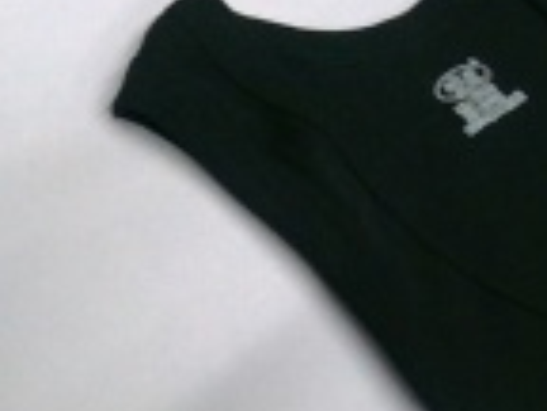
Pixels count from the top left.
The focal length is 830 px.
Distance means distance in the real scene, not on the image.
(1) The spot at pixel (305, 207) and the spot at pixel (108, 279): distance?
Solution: 2.3 inches.
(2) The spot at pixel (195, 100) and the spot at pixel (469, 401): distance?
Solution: 4.6 inches.
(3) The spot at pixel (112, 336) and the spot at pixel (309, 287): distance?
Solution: 2.2 inches.
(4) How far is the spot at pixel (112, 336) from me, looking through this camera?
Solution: 8.2 inches.
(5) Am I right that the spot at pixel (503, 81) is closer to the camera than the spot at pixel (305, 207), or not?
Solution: No.
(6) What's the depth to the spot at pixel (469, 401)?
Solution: 8.4 inches.
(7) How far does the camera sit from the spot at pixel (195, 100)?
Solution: 9.8 inches.
